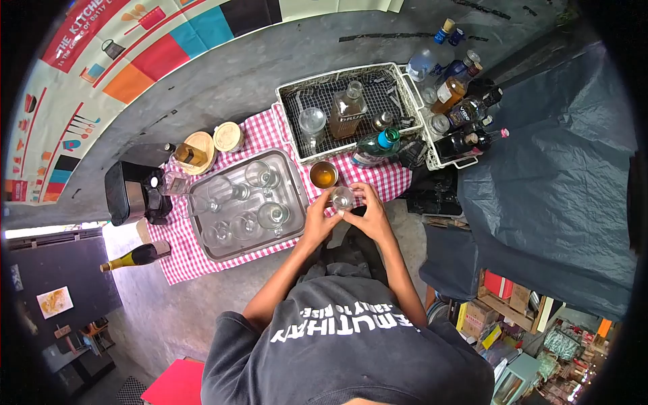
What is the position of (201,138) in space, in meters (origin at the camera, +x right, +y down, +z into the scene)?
(-0.438, -0.229, 0.618)

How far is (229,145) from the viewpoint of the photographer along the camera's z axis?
0.603 meters

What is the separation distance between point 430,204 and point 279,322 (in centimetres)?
97.9

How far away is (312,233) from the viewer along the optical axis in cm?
45.8

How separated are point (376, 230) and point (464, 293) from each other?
35.97 inches

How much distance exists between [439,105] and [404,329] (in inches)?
27.87

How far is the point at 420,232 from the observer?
1.420m

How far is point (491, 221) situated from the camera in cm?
62.8

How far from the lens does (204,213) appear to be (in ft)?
2.125

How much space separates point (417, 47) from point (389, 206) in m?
1.049

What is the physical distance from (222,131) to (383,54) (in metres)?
0.581

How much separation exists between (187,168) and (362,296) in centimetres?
68.6

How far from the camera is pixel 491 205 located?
0.637 meters

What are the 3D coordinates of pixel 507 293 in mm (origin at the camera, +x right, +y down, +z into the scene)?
(855, 423, 616)

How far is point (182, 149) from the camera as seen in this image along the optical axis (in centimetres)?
48.8

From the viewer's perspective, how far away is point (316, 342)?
217 millimetres

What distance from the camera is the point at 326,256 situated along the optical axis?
59.5 centimetres

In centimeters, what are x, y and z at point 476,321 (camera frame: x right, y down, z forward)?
(84.0, 65.2, 77.8)
